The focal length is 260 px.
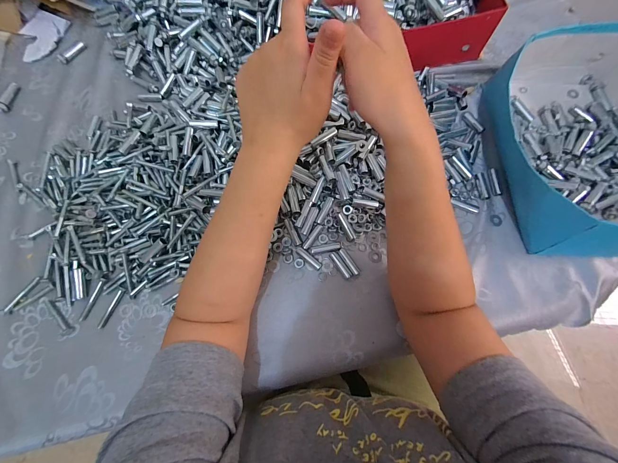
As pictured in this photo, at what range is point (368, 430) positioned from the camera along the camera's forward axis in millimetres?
254

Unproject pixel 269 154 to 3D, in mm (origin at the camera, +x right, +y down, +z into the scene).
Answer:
(-33, -64, 219)

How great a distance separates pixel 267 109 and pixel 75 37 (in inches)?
20.82

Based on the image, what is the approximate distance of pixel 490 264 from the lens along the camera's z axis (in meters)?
0.35

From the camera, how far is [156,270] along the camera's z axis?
0.34 meters

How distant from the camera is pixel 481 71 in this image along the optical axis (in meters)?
0.43

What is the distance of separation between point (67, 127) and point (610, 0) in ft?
7.30

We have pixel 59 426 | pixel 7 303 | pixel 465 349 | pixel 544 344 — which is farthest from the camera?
pixel 544 344

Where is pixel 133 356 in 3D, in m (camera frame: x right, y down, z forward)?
(-0.215, 0.153, 0.323)

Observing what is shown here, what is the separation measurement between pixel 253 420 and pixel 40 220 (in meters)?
0.40

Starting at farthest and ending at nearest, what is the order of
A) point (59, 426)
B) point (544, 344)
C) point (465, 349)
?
point (544, 344), point (59, 426), point (465, 349)

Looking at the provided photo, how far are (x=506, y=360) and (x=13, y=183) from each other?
2.146ft

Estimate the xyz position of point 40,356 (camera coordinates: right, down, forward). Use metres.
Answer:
(-0.330, 0.154, 0.326)

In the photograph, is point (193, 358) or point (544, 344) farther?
point (544, 344)

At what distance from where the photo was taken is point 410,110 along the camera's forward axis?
0.20 metres

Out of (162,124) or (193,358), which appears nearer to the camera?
(193,358)

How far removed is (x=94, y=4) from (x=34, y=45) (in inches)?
5.03

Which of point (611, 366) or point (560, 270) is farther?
point (611, 366)

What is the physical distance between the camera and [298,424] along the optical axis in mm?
264

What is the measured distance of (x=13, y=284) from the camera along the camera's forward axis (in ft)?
1.14

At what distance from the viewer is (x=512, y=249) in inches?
14.08

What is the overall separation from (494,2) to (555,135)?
0.22 meters

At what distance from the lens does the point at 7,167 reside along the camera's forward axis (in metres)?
0.40
